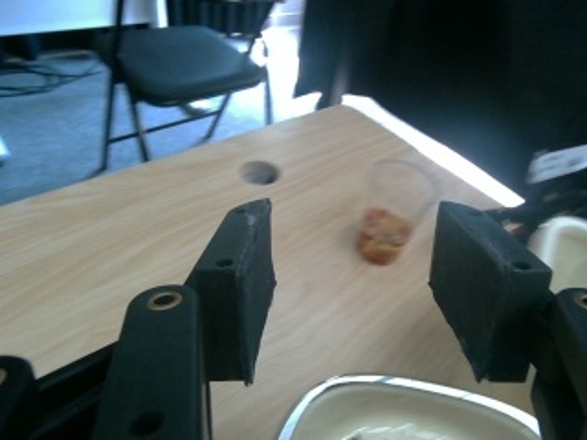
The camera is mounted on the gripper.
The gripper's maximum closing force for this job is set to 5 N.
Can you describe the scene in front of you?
I see a light wood-grain table with a clear cup holding some orange-brown contents, and part of a pale container with a shiny rim at the bottom of the view. My two dark gripper fingers are open in the foreground. Behind the table there is a chair on a blue-grey floor and some dark fabric.

Tell me how far into the scene the surface at column 525, row 68 sits, measured from the camera. Answer in centimetres.
~115.3 cm

Would you say the cup near column 386, row 228 is behind the surface at column 494, row 87, depth-wise, from the camera's view?
nope

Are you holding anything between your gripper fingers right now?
No, nothing is gripped.

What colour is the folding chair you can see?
The folding chair is black.

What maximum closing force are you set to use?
My maximum closing force is set to 5 N.

